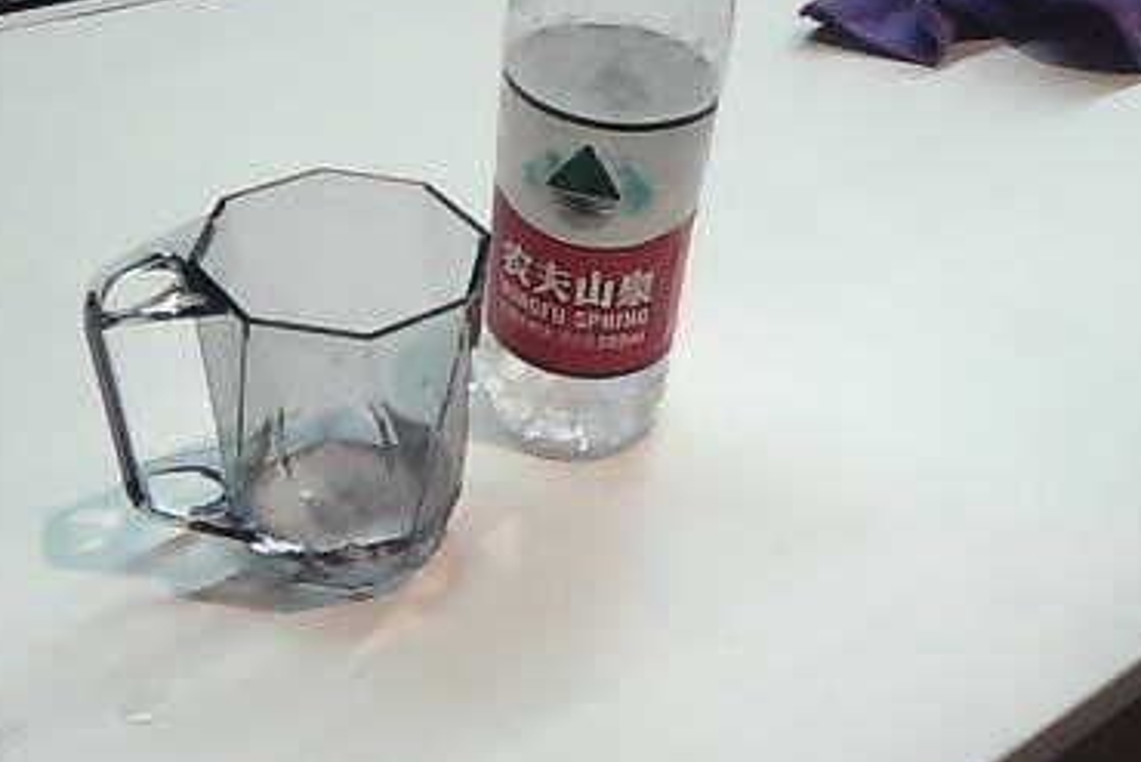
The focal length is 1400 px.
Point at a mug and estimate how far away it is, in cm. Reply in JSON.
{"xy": [325, 282], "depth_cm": 40.6}
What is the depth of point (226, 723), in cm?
37.4
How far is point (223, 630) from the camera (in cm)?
39.9
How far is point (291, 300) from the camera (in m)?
0.403
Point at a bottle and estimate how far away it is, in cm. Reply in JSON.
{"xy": [618, 10], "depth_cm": 37.0}
